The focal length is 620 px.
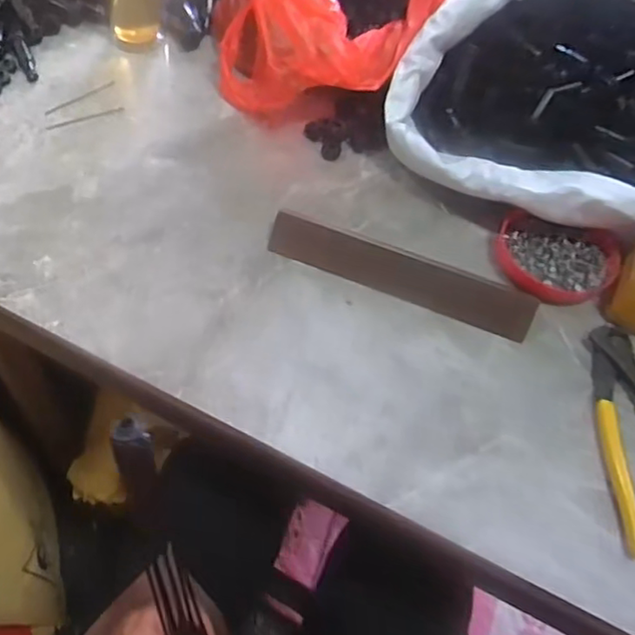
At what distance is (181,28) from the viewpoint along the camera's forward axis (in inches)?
27.02

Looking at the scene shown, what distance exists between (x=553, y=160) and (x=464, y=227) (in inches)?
3.56

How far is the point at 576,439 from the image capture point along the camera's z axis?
515 mm

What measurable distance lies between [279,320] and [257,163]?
0.571 ft

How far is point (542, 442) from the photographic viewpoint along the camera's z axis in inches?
19.83

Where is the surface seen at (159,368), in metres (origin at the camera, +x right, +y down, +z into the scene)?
(-0.127, 0.039, 0.483)

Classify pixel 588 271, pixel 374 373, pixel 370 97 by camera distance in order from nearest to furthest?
pixel 374 373, pixel 588 271, pixel 370 97

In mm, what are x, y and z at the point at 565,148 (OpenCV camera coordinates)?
(207, -151, 584)

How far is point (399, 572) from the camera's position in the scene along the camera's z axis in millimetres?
668

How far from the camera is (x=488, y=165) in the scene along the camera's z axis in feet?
1.864

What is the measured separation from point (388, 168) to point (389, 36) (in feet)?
0.450

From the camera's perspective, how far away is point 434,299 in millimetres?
568

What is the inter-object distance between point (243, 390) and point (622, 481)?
0.870 feet

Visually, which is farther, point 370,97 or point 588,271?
point 370,97

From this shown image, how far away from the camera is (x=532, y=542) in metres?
0.469

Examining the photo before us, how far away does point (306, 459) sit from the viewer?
470mm

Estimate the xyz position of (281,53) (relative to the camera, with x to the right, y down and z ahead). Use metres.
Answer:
(-0.035, -0.248, 0.565)

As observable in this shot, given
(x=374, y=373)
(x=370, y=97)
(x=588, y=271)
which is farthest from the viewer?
(x=370, y=97)

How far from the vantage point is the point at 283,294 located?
534 millimetres

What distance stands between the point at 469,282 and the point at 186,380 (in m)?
0.253

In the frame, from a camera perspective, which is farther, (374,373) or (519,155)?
(519,155)

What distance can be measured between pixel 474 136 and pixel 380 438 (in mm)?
313
